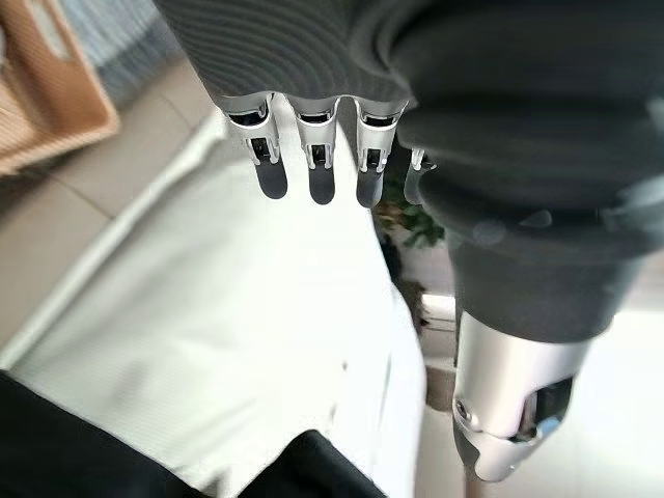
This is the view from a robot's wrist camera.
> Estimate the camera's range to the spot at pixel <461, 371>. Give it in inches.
3 in
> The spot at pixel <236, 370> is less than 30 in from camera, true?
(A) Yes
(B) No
A
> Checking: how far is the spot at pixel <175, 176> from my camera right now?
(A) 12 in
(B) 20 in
B
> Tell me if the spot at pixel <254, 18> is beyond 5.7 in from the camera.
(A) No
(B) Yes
A
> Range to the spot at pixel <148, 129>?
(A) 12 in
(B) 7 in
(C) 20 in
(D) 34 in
C
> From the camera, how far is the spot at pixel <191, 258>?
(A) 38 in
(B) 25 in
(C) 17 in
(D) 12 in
C
